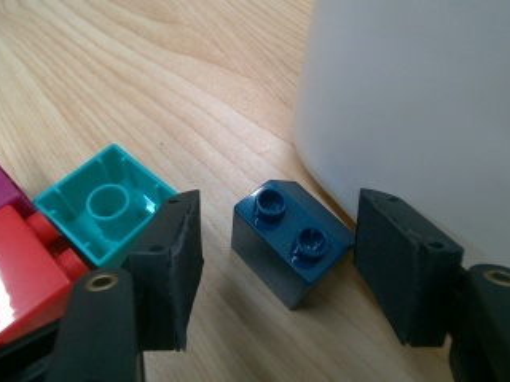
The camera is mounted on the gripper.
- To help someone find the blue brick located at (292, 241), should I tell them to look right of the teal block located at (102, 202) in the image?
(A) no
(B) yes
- B
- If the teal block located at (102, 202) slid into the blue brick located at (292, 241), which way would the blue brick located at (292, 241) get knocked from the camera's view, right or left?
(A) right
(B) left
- A
